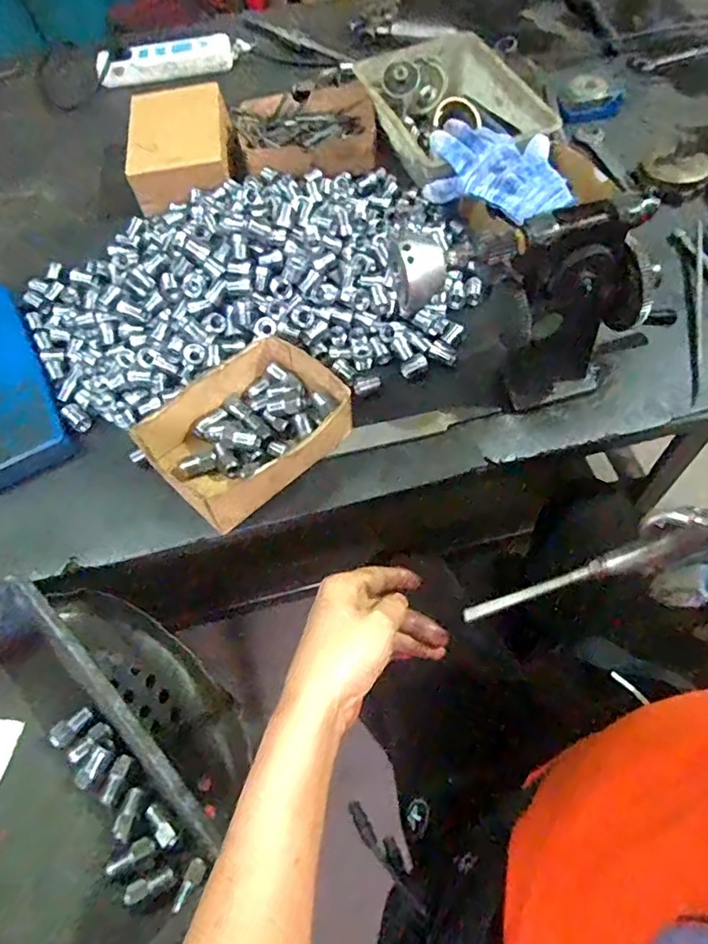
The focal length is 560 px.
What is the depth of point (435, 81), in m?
0.683
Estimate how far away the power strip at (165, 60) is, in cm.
87.6
